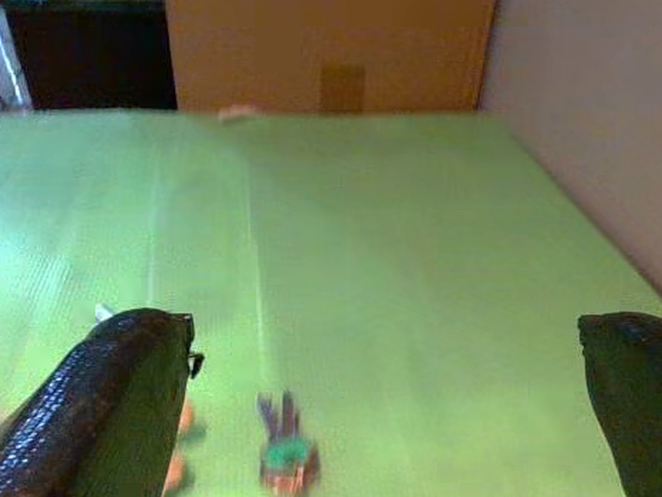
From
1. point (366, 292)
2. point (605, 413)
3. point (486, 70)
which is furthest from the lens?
point (486, 70)

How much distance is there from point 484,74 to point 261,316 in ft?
1.406

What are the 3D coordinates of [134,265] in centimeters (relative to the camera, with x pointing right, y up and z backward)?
(-12.7, -1.2, -37.4)

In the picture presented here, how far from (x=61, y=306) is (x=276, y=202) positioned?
0.175 metres

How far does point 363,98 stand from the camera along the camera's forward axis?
0.613 meters

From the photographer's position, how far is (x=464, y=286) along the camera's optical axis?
37.2cm

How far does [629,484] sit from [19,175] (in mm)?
500

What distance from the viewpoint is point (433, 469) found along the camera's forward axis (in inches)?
10.06

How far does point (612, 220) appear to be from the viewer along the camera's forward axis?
1.427 feet

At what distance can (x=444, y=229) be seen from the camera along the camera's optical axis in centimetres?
43.0

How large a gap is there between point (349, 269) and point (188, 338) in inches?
11.16

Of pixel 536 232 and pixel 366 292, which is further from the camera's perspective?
pixel 536 232

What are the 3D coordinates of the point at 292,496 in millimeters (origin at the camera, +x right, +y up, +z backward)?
(-16, -106, -241)

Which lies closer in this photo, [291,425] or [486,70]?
[291,425]

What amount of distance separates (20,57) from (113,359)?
3.211 feet

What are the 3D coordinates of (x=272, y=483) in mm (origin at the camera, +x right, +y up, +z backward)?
(-25, -102, -244)

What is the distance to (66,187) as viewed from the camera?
458mm

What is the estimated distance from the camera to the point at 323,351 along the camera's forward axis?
12.37 inches

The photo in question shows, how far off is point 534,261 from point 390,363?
0.502ft

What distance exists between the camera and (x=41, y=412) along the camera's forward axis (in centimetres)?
6.3

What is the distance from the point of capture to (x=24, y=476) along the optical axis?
0.183 feet

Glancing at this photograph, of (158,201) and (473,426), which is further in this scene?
(158,201)

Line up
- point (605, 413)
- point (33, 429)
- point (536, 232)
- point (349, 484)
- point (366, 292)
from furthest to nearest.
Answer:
point (536, 232) > point (366, 292) > point (349, 484) > point (605, 413) > point (33, 429)
